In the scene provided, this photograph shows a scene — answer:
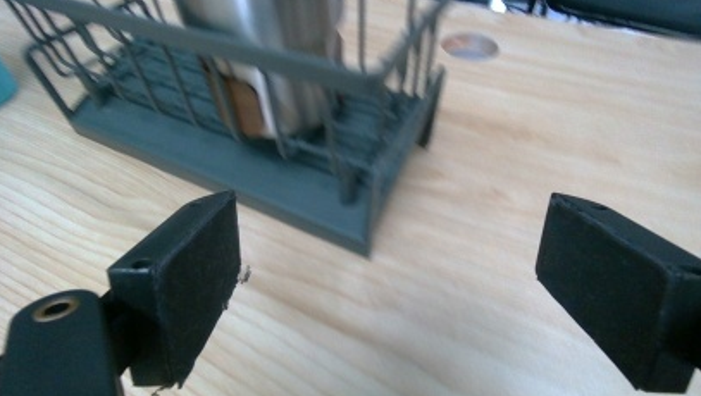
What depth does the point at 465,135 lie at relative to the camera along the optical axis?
0.252 meters

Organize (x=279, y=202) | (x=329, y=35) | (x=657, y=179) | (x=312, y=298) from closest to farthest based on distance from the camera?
(x=329, y=35)
(x=312, y=298)
(x=279, y=202)
(x=657, y=179)

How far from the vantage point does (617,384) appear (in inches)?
5.95

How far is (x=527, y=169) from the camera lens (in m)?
0.230

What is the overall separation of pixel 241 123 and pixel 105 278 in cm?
10.5

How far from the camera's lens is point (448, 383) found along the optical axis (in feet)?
0.503

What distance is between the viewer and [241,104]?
171 millimetres

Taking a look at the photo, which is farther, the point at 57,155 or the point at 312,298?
the point at 57,155

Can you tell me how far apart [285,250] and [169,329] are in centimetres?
13.4

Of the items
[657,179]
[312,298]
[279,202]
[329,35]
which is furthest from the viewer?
[657,179]

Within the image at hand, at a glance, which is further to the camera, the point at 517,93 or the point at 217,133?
the point at 517,93

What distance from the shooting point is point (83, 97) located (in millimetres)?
254

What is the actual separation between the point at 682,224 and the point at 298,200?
0.206 metres

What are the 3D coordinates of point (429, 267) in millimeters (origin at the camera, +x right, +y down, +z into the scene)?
(40, 35, 188)

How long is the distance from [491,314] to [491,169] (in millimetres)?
95

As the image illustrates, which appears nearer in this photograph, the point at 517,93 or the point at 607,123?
the point at 607,123

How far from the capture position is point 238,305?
0.178m

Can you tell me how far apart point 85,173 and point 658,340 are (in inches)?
11.22

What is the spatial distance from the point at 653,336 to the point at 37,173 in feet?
1.019

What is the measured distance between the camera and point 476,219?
0.206 metres

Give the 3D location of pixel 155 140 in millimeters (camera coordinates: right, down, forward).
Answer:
(-121, -36, 232)

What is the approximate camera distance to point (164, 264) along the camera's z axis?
6.1 centimetres

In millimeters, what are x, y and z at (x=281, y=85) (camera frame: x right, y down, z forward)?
(-30, -49, 162)
